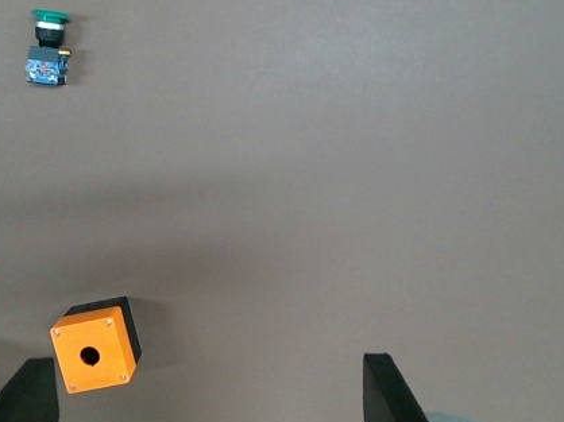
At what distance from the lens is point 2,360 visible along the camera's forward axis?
0.63 metres

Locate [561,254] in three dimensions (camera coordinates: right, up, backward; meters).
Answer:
(0.323, -0.049, -0.629)

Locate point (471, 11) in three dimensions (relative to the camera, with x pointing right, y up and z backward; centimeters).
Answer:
(20.6, 21.8, -56.8)

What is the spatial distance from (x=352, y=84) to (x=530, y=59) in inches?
7.75

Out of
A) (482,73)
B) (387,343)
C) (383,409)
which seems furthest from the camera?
(387,343)

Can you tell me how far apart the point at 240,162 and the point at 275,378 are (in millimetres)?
267

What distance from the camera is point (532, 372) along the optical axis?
0.66 m

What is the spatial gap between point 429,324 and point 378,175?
7.46 inches

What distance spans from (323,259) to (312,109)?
17.4cm

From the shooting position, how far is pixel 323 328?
0.64 m

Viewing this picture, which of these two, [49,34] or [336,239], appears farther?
[336,239]

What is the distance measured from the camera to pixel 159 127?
57.9 centimetres

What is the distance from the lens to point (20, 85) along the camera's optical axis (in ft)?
1.84

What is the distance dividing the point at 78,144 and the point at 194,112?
0.14 meters

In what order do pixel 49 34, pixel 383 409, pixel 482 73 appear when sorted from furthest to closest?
pixel 482 73 → pixel 49 34 → pixel 383 409

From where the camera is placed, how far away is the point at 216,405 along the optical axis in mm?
652

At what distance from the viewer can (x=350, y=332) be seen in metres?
0.64

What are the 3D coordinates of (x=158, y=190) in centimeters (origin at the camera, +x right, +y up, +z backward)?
(-14.3, 2.4, -59.4)

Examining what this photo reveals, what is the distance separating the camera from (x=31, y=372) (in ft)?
0.45

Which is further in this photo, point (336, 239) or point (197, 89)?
point (336, 239)

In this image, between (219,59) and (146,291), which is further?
(146,291)

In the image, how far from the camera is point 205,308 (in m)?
0.62
